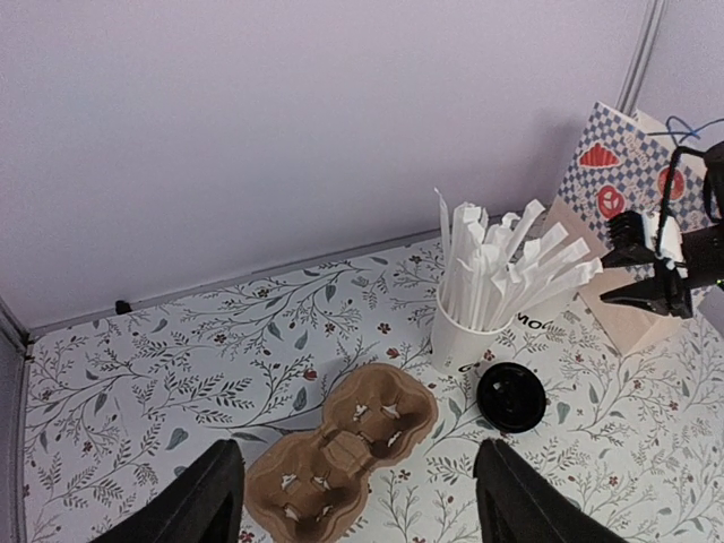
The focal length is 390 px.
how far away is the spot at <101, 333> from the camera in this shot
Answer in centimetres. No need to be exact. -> 45
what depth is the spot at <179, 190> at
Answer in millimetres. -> 439
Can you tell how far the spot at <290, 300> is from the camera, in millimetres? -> 523
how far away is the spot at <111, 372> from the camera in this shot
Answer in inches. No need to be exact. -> 16
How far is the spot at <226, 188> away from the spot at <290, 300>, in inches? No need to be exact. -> 7
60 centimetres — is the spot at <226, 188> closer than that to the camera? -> yes
